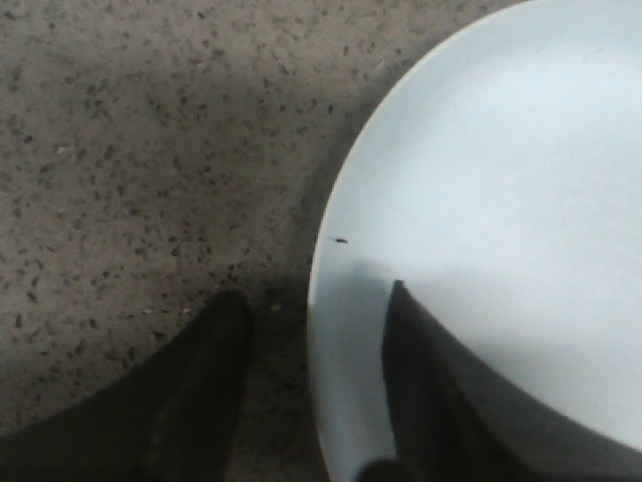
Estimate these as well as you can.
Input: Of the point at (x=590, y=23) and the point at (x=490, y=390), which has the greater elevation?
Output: point at (x=490, y=390)
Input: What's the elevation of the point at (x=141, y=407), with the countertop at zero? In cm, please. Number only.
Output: 5.8
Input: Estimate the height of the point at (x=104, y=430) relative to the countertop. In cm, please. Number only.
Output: 6.3
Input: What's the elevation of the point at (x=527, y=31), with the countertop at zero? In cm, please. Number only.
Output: 1.8
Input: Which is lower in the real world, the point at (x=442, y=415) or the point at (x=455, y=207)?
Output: point at (x=455, y=207)
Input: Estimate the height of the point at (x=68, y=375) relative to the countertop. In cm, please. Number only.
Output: 0.0
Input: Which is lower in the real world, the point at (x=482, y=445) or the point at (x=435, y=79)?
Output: point at (x=435, y=79)
